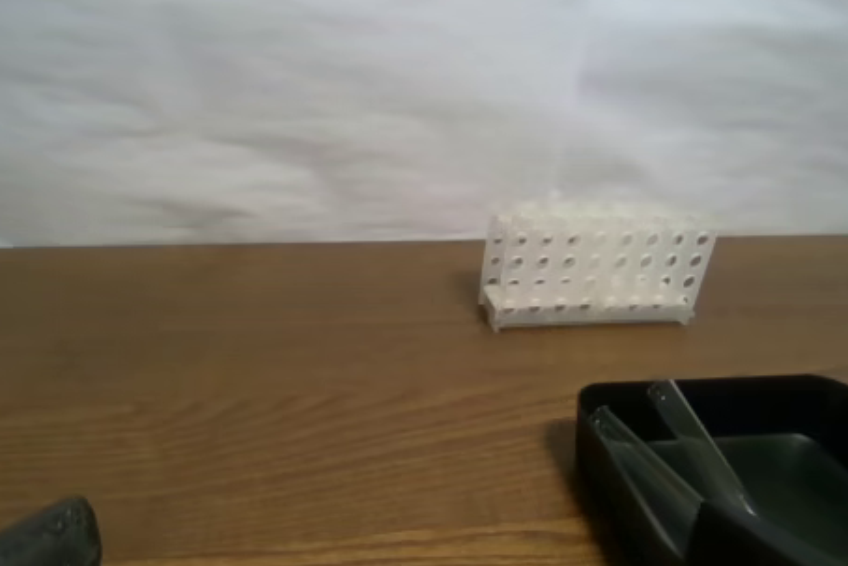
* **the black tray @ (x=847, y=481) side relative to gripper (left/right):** Right.
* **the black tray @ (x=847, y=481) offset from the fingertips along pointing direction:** 8.8 inches.
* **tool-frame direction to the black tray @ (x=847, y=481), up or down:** Down.
